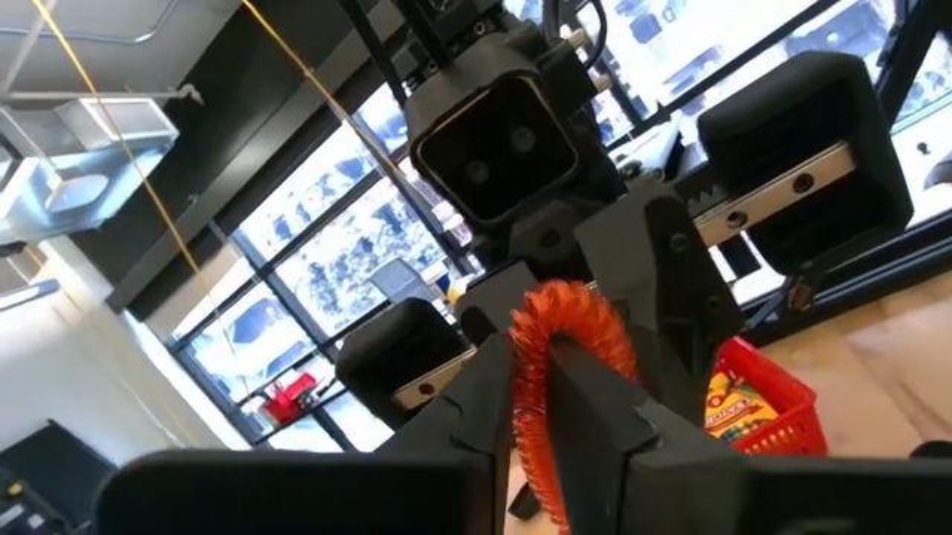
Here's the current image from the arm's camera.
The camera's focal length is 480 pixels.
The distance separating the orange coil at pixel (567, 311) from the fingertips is 1.6 centimetres.
